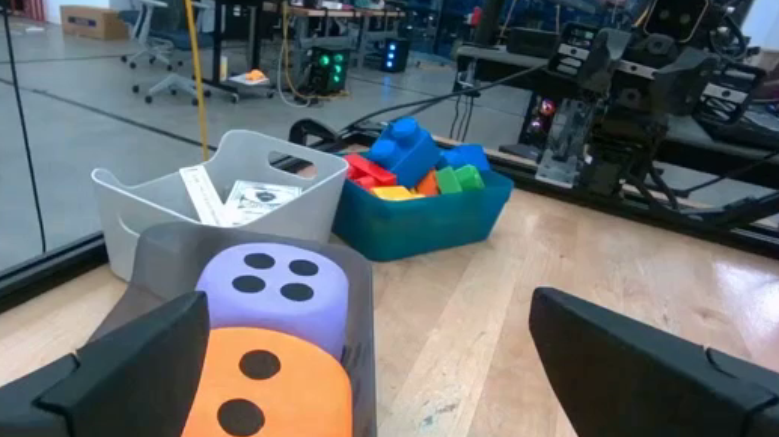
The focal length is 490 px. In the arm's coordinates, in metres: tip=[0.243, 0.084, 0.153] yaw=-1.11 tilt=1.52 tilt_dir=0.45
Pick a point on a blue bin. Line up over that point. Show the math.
Blue bin: at (440, 223)
Where the gripper would land: below the image
Error right in the image ≈ 0.118 m
Error up in the image ≈ 0.335 m
Image right, in the arm's axes = (cos(yaw), sin(yaw)) = (cos(-1.11), sin(-1.11)) = (0.445, -0.896)
Image up, in the arm's axes = (-sin(yaw), cos(yaw)) = (0.896, 0.445)
Move = error right · image right + error up · image up = 0.118 · (0.445, -0.896) + 0.335 · (0.896, 0.445) = (0.353, 0.043) m
New position = tip + move = (0.243, 0.084) + (0.353, 0.043) = (0.596, 0.127) m
Distance to move = √(0.353² + 0.043²) = 0.356 m
Lined up already (within 0.02 m)? 0.356 ≥ 0.02, so no
